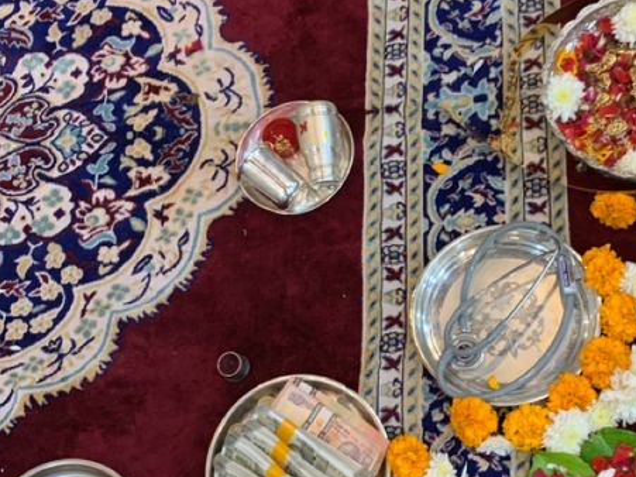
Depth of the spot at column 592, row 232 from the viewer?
1.65 m from the camera.
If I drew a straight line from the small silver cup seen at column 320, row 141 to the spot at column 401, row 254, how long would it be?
0.19 m
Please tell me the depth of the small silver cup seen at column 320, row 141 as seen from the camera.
Its depth is about 1.70 m.
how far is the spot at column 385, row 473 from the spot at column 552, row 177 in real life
Estimated: 0.45 m.
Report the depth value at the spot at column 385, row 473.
The camera is 1.57 m from the spot at column 385, row 473.
